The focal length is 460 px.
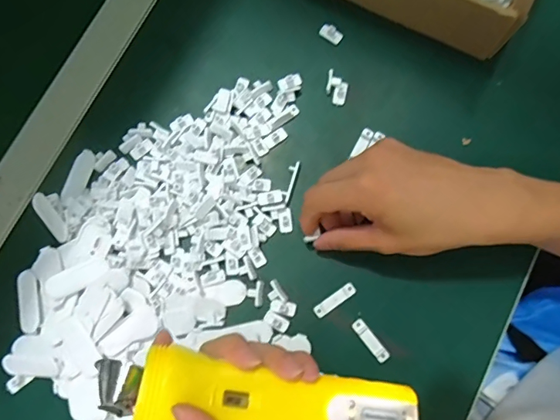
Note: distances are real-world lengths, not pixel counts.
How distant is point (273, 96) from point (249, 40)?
7.1 centimetres

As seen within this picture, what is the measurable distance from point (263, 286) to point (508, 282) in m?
0.200

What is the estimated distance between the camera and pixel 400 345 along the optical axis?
36.5 centimetres

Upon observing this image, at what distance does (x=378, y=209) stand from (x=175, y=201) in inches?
6.65

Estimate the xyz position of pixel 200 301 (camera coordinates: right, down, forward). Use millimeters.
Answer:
(-64, 74, 370)

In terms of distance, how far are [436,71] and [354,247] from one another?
0.186 meters

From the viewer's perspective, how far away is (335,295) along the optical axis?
0.372 metres

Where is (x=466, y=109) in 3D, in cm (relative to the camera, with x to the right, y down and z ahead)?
(17.1, -9.3, 41.3)

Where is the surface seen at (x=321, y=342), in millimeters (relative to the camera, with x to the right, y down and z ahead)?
(33, 106, 364)

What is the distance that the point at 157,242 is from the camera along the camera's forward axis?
0.370 m

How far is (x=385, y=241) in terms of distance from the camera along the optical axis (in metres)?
0.320

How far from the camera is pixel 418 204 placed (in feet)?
0.983

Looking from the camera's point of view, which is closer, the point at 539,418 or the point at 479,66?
the point at 539,418

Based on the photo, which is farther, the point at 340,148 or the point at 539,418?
the point at 340,148

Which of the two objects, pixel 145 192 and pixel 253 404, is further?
pixel 145 192

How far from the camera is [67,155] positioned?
0.413 metres

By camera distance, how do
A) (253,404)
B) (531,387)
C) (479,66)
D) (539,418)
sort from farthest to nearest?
1. (479,66)
2. (531,387)
3. (539,418)
4. (253,404)

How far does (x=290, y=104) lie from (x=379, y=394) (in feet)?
0.801

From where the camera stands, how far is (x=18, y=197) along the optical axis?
39.3cm

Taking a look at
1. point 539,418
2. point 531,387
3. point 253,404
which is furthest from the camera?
point 531,387

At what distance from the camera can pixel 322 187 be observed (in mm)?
323

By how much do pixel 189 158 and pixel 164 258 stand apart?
0.278 feet

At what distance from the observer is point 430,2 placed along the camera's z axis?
1.180ft
